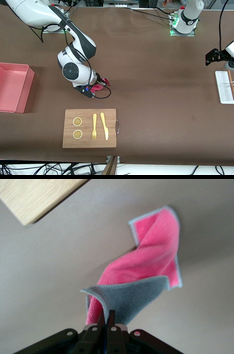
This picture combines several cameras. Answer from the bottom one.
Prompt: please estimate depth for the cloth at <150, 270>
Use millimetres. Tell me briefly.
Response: Measured from the camera, the cloth at <150, 270> is 217 mm away.

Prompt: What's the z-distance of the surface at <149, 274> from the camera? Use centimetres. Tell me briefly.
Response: In camera coordinates, the surface at <149, 274> has a depth of 21.5 cm.

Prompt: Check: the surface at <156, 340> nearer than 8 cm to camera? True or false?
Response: false

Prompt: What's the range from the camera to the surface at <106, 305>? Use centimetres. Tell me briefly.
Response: In this image, the depth of the surface at <106, 305> is roughly 14.2 cm.

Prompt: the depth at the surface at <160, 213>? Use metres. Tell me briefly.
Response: The surface at <160, 213> lies at roughly 0.217 m from the camera.

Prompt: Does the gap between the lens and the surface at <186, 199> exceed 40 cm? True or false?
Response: false

